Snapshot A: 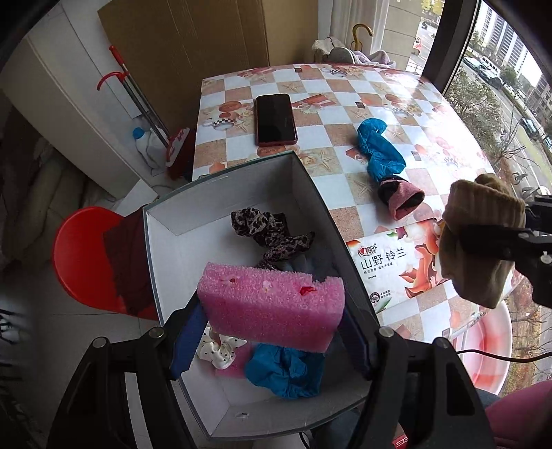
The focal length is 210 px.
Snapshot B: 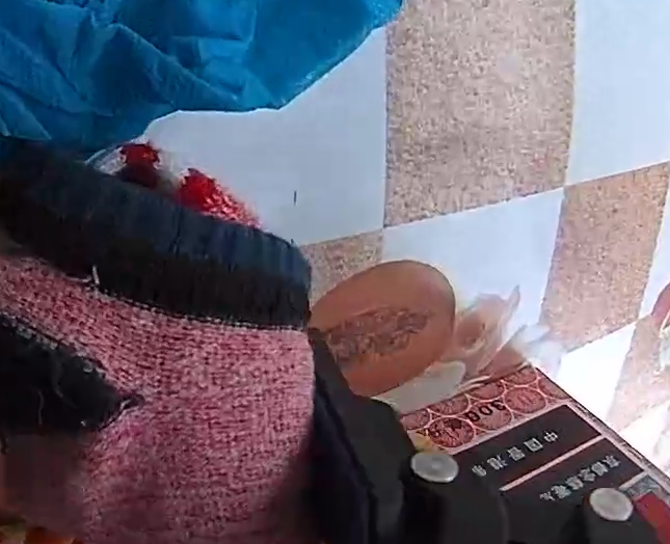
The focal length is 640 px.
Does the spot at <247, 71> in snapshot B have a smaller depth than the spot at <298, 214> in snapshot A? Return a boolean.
True

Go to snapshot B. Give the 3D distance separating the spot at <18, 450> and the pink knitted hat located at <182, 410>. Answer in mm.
32 millimetres

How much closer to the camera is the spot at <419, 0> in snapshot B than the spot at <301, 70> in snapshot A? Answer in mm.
318 millimetres

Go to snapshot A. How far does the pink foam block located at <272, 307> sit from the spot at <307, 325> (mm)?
20 millimetres

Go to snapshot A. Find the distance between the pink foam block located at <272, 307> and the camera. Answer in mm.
89 millimetres

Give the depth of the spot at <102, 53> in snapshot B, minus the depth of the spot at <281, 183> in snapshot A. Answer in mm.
-221 millimetres

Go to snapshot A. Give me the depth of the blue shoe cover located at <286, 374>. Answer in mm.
201 millimetres

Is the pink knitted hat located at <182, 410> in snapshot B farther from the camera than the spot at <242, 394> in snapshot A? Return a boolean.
False

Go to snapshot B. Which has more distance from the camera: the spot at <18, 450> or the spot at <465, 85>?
The spot at <465, 85>

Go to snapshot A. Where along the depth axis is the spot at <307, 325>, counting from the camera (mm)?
91 millimetres

